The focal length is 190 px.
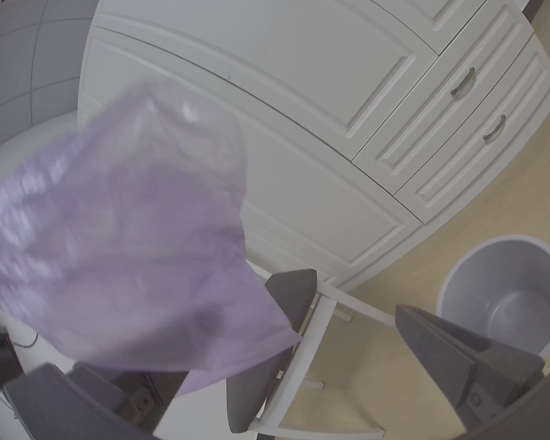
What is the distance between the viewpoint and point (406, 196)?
0.52 meters

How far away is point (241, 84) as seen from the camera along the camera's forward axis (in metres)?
0.48

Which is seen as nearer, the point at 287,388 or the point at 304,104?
the point at 287,388

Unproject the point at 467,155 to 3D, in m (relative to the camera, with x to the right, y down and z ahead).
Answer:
(0.574, -0.198, 0.376)

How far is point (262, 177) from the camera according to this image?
25.06 inches

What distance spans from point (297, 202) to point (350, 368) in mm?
670

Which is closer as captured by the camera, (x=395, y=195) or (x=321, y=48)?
(x=321, y=48)

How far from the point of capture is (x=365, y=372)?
0.51 metres

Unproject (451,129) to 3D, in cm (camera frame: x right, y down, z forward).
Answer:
(49.1, -26.1, 35.9)

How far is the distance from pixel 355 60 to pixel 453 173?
17.77 inches

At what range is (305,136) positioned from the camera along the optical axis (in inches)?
20.38

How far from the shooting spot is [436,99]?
13.19 inches

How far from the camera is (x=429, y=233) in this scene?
573 millimetres

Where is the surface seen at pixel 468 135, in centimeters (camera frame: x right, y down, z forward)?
(55.3, -25.0, 34.5)

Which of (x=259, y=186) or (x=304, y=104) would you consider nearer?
(x=304, y=104)

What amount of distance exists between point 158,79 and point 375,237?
0.98 metres

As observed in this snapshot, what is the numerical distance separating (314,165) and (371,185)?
0.19 metres

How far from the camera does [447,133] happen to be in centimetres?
37.0

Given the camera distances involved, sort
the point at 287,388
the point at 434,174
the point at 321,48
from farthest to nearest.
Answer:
1. the point at 434,174
2. the point at 321,48
3. the point at 287,388

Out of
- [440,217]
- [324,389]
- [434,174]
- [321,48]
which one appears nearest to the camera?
[321,48]

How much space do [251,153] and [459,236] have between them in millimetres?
755

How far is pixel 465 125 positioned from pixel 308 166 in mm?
500

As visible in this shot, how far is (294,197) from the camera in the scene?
2.127 ft
